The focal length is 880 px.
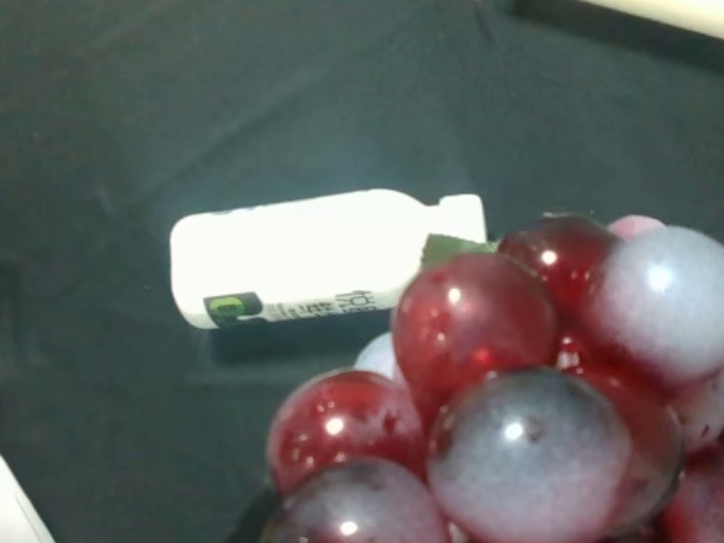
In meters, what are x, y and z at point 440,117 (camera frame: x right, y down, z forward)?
(0.041, -0.080, 0.459)

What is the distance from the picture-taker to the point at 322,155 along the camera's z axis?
1.498ft

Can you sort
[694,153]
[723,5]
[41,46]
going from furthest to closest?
[41,46] → [694,153] → [723,5]

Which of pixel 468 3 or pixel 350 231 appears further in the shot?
pixel 468 3

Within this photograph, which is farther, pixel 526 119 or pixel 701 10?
pixel 526 119

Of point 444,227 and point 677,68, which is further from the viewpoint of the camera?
point 677,68

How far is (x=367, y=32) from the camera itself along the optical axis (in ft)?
1.514

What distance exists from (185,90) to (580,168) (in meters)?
0.211

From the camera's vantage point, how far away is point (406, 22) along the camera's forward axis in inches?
18.14

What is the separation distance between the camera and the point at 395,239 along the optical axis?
38.8cm

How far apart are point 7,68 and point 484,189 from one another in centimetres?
27.1

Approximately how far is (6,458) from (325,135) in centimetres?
23.8

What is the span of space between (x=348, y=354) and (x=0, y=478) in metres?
0.191

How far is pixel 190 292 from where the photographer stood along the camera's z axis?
1.279 ft

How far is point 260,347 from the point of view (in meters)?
0.457

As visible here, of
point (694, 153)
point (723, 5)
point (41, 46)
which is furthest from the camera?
point (41, 46)

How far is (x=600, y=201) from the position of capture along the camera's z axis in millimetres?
449

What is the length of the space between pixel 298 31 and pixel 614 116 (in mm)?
170

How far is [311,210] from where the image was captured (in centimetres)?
39.8

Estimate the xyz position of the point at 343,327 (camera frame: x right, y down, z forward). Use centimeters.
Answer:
(-1.0, 2.9, 45.3)

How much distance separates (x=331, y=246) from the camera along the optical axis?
388 mm

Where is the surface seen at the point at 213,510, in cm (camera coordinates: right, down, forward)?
(-7.5, 12.0, 44.1)

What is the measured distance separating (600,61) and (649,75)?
0.026m
